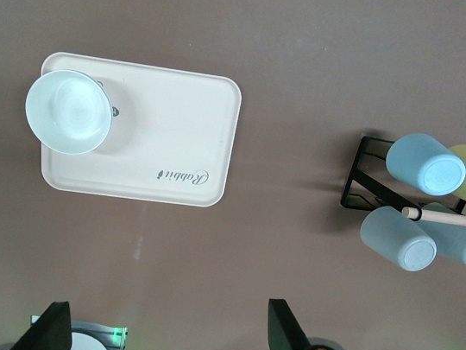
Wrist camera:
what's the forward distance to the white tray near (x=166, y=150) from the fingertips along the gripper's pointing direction ~15.8in.
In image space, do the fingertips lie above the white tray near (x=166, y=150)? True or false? False.
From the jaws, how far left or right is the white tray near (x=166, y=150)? Left by 1.4in.
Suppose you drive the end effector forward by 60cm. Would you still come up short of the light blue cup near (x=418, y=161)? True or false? False.
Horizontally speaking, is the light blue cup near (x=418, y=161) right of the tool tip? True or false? True.
